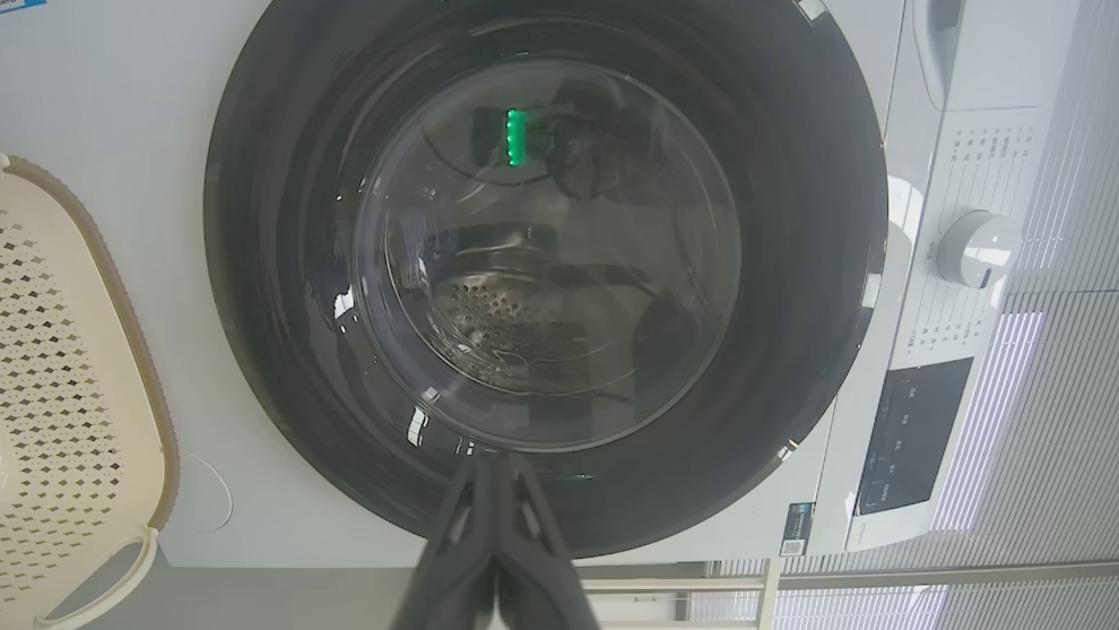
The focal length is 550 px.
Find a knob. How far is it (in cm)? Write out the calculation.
Location: (979, 243)
Edges: (962, 284), (993, 213)
Size in pixels = sqrt((993 - 962)^2 + (284 - 213)^2) = 77 px
Actual size ≈ 5.1 cm
Distance = focal length * actual size / size in pixels = 550 * 5.1 / 77 = 36.4 cm
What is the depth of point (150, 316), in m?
0.439
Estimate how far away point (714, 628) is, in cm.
131.5
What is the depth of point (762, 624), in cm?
131.4
